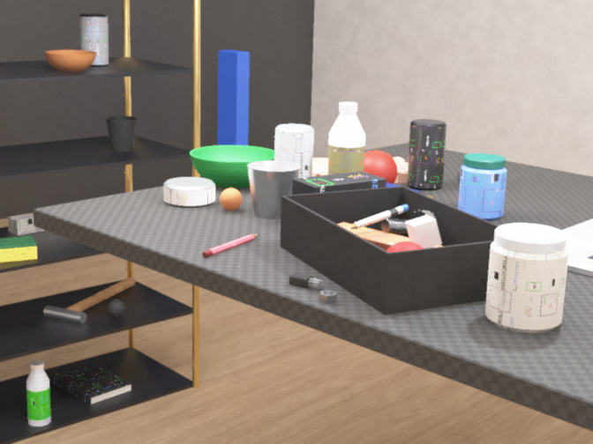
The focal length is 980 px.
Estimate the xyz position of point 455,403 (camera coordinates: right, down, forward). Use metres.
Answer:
(0.414, 0.471, 2.550)

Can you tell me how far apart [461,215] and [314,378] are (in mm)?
1430

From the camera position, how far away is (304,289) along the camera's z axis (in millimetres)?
1228

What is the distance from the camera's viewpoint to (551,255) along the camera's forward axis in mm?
1080

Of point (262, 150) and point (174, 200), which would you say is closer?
point (174, 200)

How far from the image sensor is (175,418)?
2.424 meters

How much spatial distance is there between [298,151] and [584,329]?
26.67 inches

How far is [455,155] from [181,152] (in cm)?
70.5

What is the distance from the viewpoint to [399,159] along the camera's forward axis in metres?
1.953

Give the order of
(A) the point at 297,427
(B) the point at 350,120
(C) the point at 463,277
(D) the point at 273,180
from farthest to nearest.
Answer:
(A) the point at 297,427 → (B) the point at 350,120 → (D) the point at 273,180 → (C) the point at 463,277

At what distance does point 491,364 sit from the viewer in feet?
3.322

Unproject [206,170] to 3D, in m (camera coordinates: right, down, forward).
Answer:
(-0.156, -0.090, 1.723)

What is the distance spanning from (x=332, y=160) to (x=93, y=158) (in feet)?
2.920

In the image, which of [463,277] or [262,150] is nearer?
[463,277]

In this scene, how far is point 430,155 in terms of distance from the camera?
1762mm

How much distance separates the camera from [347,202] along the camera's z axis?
1.431 meters

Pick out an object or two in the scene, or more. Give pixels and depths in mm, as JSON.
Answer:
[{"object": "bowl", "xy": [227, 170], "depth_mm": 1707}, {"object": "ball", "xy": [230, 199], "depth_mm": 1580}, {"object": "pencil", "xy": [379, 217], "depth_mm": 1329}, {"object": "block", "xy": [424, 232], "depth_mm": 1237}]

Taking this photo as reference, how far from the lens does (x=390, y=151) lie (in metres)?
2.139
